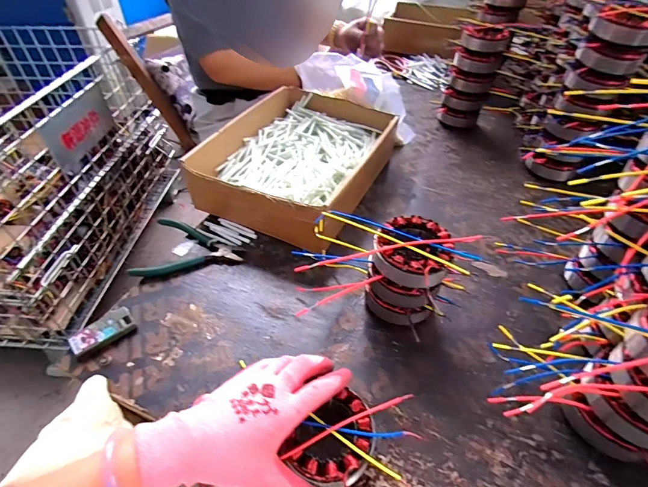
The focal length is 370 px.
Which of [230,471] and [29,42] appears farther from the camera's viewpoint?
[29,42]

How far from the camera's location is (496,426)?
38.0 centimetres

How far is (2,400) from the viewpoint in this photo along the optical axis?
0.956 meters

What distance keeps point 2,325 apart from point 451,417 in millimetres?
1072

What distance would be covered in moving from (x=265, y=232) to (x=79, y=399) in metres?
0.300

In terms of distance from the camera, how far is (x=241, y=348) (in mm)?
432

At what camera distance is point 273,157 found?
2.104ft

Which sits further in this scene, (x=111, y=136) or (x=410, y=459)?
(x=111, y=136)

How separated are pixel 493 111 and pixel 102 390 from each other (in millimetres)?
917

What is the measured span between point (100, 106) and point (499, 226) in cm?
99.2

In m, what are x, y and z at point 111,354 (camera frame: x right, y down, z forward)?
(-0.242, 0.126, 0.424)

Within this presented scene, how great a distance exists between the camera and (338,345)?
1.447ft

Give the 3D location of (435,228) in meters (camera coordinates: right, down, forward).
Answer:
(0.127, -0.018, 0.426)

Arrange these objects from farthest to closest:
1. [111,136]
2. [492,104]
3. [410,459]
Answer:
[111,136], [492,104], [410,459]

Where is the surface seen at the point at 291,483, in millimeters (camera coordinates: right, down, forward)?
(-27, 196, 306)

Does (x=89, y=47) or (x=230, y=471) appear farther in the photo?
(x=89, y=47)

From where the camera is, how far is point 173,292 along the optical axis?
1.592 ft

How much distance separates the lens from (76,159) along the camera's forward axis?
0.907 metres

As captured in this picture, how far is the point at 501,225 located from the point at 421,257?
0.933 ft

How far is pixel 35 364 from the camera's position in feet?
3.352

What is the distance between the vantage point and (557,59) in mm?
688

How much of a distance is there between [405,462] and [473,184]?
492mm

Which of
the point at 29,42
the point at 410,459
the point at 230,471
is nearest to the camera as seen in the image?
the point at 230,471
